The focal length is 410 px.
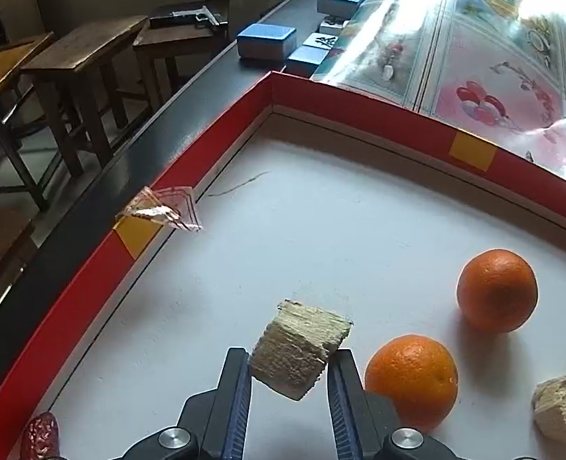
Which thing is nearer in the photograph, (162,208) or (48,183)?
(162,208)

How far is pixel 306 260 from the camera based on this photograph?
0.589 feet

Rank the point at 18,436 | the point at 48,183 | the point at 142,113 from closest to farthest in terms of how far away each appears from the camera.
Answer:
the point at 18,436
the point at 48,183
the point at 142,113

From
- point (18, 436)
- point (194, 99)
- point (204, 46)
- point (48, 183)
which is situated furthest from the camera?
point (48, 183)

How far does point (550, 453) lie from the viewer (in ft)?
0.404

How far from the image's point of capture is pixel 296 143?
22.9 centimetres

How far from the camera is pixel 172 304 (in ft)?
0.538

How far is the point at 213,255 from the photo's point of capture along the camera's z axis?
18.0cm

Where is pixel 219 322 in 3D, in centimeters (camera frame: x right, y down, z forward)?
(-2.6, 3.7, 15.9)

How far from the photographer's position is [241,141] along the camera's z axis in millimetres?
223

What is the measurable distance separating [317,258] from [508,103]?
0.226 metres

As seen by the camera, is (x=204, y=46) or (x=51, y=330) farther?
(x=204, y=46)

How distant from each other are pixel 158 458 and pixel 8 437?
0.095m

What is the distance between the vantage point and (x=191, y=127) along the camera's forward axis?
25.3 centimetres

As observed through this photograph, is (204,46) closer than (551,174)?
No

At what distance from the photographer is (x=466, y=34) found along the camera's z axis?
30.2 centimetres

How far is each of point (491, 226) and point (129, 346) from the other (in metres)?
0.185

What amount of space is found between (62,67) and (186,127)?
963mm

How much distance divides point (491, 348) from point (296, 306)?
9.8 centimetres

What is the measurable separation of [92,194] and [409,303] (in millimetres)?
177

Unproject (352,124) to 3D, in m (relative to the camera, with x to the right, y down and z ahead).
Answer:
(0.040, -0.062, 0.230)

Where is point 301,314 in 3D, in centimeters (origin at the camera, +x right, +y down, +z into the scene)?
(0.5, 2.4, 11.3)

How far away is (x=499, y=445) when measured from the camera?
0.417 feet
